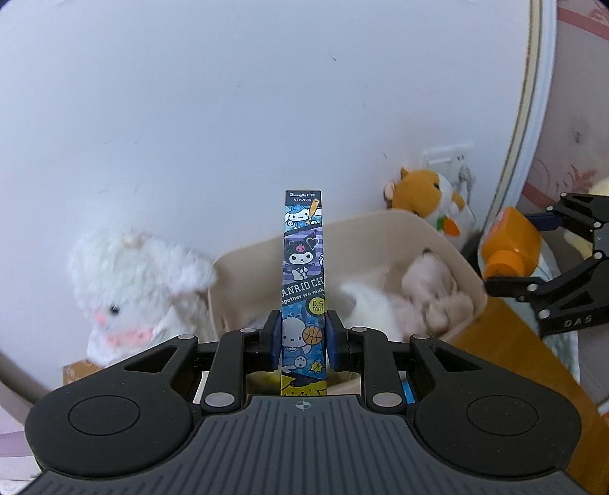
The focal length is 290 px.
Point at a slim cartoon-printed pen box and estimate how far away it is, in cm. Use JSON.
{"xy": [303, 351], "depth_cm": 12.6}
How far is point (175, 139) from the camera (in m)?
0.27
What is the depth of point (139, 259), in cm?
23.0
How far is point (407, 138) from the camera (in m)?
0.39
